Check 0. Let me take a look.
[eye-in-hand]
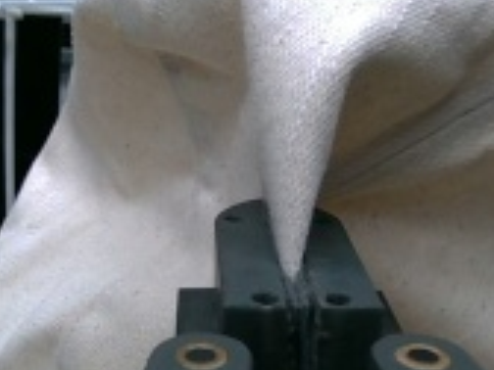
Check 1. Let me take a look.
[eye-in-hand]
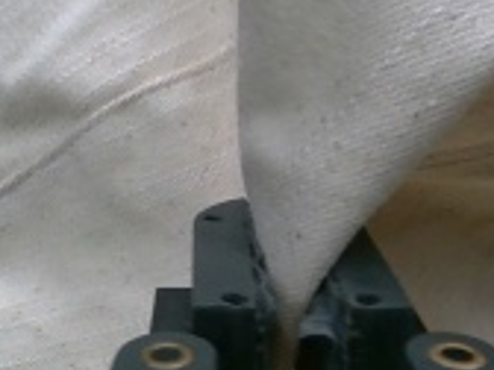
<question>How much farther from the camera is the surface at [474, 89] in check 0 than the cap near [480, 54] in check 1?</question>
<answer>0.035 m</answer>
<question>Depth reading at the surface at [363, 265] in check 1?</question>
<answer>0.089 m</answer>
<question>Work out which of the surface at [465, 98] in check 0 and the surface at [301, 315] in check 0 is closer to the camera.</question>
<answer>the surface at [301, 315] in check 0</answer>
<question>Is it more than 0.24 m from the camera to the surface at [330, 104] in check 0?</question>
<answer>no</answer>
